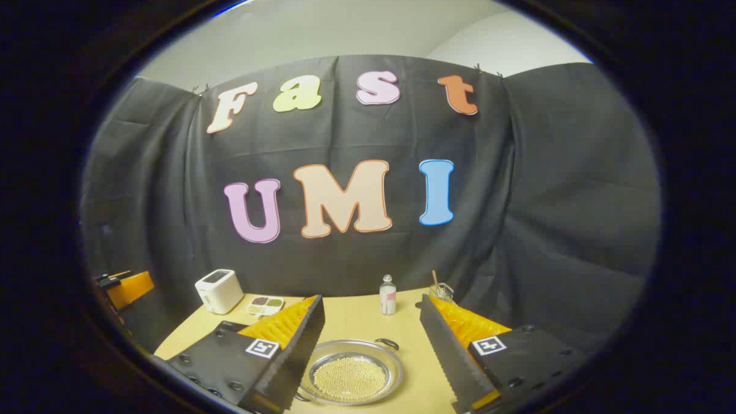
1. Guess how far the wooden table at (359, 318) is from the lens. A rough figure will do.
About 62 cm.
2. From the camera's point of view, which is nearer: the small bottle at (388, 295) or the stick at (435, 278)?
The small bottle.
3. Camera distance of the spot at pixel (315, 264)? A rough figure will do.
About 78 cm.
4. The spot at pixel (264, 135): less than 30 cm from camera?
No.
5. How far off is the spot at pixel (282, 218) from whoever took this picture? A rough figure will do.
About 74 cm.
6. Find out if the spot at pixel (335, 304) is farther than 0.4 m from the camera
Yes.
